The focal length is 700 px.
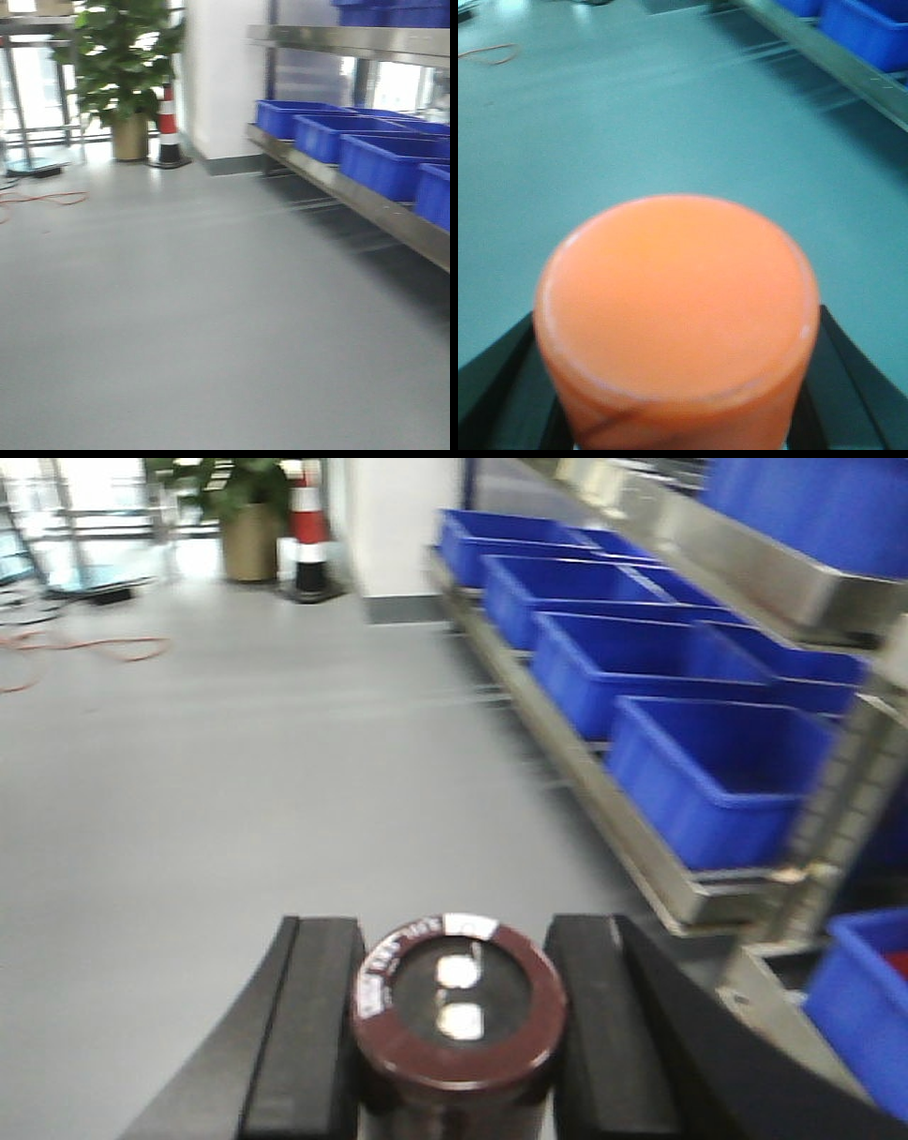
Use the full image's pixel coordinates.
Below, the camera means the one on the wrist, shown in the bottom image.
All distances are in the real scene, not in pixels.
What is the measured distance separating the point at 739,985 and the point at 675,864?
0.716 feet

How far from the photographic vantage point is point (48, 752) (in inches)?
73.89

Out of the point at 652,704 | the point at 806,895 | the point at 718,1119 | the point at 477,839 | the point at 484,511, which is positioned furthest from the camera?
the point at 484,511

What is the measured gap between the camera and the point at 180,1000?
1.297 metres

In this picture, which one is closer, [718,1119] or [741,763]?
[718,1119]

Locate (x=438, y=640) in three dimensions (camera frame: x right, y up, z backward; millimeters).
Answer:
(-59, 490, -2547)

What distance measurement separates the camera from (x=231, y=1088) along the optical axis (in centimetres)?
8.6

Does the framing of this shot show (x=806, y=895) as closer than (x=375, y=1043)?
No

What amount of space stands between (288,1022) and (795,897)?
3.705ft

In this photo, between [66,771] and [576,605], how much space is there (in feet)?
4.525

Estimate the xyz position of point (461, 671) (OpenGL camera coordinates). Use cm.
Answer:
(2.2, 35.0, -236.4)

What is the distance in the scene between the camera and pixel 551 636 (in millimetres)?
1620

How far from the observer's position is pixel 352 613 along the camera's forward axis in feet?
8.791

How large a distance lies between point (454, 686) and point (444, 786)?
1.757ft

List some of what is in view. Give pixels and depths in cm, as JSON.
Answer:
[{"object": "steel shelf", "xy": [596, 791], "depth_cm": 143.3}, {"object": "cylindrical capacitor", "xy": [458, 1005], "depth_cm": 10.7}]

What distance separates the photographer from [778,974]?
1.105m

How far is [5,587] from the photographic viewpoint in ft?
8.702

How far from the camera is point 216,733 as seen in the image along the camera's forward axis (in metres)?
1.988
